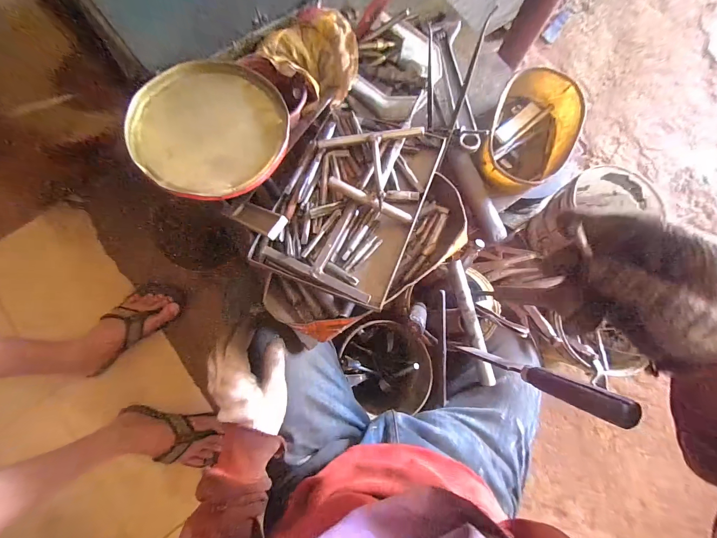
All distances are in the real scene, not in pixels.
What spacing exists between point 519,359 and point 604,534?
43.9 cm

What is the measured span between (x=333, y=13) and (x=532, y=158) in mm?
367

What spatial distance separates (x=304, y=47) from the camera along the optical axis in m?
0.432

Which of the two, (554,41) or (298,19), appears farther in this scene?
(554,41)

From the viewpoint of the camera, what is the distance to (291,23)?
420 mm

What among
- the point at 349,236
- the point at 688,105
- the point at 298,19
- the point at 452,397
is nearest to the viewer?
the point at 349,236

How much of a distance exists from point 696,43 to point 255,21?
1.232m

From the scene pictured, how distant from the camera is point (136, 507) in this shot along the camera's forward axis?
708mm

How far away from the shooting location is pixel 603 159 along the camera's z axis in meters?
0.829

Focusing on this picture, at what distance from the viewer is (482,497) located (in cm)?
37.7

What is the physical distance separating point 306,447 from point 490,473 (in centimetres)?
26.5

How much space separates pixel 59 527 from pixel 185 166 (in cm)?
76.4

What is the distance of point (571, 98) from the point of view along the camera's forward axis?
46.0cm

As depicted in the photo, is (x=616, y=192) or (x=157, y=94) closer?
(x=157, y=94)

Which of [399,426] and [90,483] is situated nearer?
[399,426]

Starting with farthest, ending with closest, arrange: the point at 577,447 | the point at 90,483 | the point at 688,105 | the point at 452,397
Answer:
the point at 688,105, the point at 577,447, the point at 90,483, the point at 452,397

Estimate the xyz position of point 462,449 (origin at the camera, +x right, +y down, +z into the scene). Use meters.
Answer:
(0.146, 0.253, 0.427)

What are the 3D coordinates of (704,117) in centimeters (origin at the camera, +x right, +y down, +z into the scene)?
(93.5, -40.9, 82.3)

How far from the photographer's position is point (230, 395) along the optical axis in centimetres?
36.5

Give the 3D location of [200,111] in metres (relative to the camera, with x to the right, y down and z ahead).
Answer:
(-0.199, -0.199, 0.385)

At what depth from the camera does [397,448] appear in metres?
0.401

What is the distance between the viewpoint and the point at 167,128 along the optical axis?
14.61 inches

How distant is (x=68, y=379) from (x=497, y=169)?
896 mm
